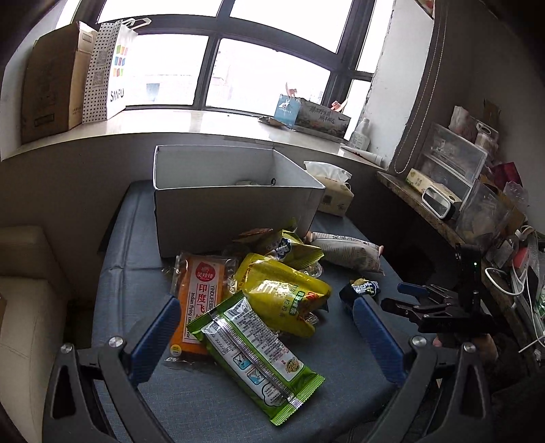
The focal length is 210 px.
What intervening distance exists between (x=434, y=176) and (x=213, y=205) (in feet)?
3.22

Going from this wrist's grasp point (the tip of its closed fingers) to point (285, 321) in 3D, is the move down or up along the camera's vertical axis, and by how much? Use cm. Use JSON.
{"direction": "down", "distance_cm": 6.6}

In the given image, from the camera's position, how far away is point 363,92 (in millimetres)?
846

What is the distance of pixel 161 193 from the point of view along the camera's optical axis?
23.5 cm

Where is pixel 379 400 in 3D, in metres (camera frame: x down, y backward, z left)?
(0.223, -0.189, -0.150)

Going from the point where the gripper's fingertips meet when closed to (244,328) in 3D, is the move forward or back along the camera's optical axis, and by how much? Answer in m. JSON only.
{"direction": "forward", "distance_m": 0.081}

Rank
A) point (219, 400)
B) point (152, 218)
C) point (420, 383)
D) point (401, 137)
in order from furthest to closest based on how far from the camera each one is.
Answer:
point (401, 137) → point (152, 218) → point (219, 400) → point (420, 383)

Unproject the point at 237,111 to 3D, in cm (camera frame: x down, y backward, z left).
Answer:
(-63.7, -92.8, 15.8)

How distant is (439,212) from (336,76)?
0.95 meters

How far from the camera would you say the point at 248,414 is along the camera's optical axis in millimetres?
162

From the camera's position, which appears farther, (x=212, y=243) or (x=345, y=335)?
(x=212, y=243)

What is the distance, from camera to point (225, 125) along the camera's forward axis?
60.5cm

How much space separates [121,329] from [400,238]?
4.843 ft

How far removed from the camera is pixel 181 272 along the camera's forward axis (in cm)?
25.3

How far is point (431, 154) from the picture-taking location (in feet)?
2.32

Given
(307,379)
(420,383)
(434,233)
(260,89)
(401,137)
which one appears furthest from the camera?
(434,233)

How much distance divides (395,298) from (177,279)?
39.8cm

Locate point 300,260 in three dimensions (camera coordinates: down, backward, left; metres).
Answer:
(0.033, -0.280, -0.043)

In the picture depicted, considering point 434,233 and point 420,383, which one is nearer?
point 420,383

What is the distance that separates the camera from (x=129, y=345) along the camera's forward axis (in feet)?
0.20

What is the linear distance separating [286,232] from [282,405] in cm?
22.9

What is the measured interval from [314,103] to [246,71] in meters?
0.40

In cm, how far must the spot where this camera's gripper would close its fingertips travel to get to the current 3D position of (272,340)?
11.2

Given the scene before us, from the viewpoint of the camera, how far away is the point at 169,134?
0.42m

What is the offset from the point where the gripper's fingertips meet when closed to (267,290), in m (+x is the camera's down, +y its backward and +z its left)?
(0.032, -0.121, 0.002)

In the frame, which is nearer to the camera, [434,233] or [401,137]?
[401,137]

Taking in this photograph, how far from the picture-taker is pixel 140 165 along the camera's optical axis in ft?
1.44
